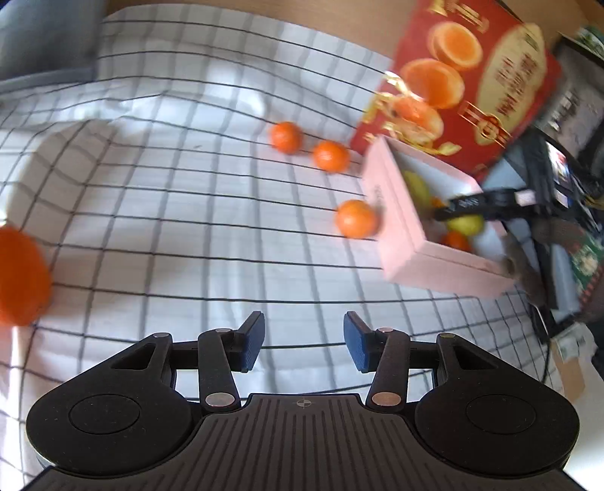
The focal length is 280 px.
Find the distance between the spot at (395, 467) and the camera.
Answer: I'd estimate 3.9 centimeters.
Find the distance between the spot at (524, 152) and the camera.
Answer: I'd estimate 41.8 centimeters.
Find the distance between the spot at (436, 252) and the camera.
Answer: I'd estimate 24.9 centimeters.
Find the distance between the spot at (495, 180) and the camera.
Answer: I'd estimate 44.1 centimeters.
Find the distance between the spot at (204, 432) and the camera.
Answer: I'd estimate 4.8 centimeters.
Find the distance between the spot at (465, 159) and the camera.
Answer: I'd estimate 38.8 centimeters.
